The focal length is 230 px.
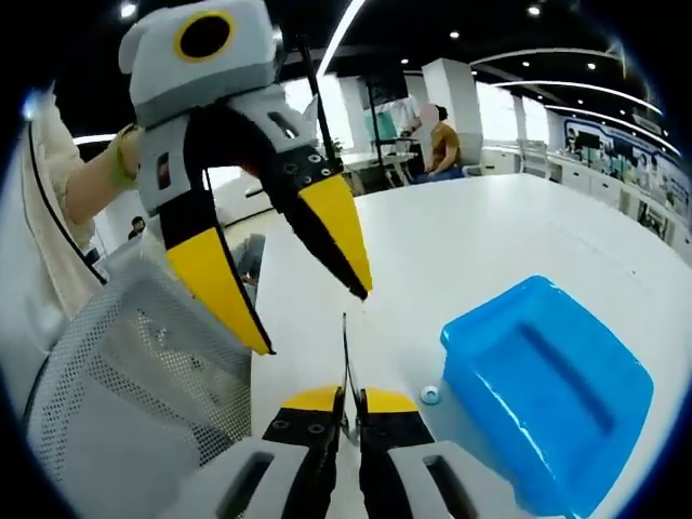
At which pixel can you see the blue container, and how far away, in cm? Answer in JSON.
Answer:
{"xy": [481, 403], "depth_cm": 10.6}

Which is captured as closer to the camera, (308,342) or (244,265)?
(308,342)

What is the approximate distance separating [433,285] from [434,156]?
6.869ft

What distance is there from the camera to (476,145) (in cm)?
167.0

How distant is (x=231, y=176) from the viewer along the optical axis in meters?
3.399

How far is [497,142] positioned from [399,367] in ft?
16.738

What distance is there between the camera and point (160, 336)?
147 millimetres

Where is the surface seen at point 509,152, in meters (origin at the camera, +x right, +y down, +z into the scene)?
(1.961, -1.501, 1.970)

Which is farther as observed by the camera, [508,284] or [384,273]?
[384,273]

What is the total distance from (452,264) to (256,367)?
0.264 meters

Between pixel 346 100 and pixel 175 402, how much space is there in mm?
4480

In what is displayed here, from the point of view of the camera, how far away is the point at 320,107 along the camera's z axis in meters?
0.652

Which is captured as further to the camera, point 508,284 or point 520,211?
point 520,211

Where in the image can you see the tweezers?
(344, 350)

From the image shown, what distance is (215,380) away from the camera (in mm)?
173

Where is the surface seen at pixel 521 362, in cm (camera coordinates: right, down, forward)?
(14.3, 7.2, 13.9)

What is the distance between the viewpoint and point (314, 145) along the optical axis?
91 mm

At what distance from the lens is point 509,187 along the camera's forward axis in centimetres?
57.0

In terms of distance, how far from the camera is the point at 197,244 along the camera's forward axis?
0.063m
